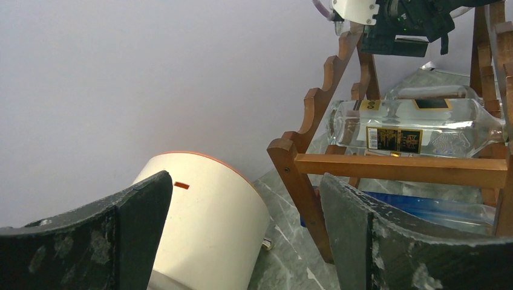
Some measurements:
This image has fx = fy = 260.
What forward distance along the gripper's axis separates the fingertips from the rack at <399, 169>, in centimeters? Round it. Roughly 5 cm.
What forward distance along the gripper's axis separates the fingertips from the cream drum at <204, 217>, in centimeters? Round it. Roughly 6 cm.
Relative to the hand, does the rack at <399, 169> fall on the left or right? Right.
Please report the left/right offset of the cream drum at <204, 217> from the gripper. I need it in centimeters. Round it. 6 cm left.
